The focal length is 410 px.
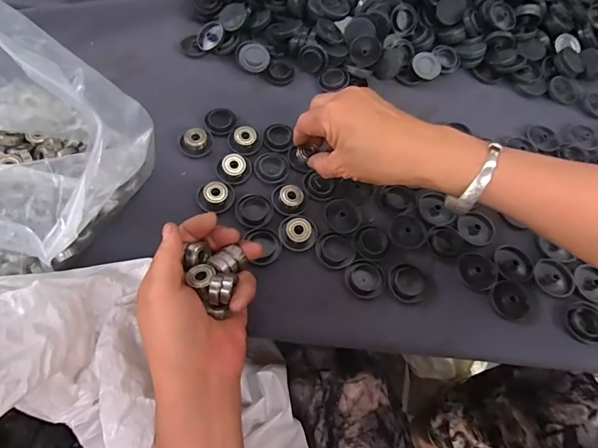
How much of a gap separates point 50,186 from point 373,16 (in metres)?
0.36

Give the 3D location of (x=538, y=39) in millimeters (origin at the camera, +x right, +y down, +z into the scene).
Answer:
(277, -215, 485)

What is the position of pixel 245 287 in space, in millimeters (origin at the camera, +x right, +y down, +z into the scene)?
(-39, 45, 297)

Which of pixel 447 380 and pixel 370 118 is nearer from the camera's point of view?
pixel 370 118

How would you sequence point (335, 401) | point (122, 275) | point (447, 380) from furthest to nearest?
point (447, 380)
point (335, 401)
point (122, 275)

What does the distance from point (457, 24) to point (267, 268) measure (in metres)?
0.36

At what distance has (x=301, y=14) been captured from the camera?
0.46 m

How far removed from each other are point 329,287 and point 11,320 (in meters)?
0.23

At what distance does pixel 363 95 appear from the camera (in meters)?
0.32

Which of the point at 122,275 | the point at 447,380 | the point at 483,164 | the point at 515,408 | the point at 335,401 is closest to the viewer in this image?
the point at 483,164

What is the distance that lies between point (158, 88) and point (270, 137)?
13.5 cm

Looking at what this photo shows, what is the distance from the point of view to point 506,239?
1.276 ft

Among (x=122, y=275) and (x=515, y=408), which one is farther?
(x=515, y=408)

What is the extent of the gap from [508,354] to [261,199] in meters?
0.24

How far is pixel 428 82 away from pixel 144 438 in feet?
1.41

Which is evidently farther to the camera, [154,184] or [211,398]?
[154,184]

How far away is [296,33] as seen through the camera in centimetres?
44.5

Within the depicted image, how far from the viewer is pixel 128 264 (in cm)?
33.5

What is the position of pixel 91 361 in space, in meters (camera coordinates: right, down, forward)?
(-0.142, 0.094, 0.279)

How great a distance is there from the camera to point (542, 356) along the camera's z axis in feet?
1.17

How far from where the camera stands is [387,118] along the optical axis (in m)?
0.31

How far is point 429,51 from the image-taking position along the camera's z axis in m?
0.47

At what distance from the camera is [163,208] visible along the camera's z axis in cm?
37.4
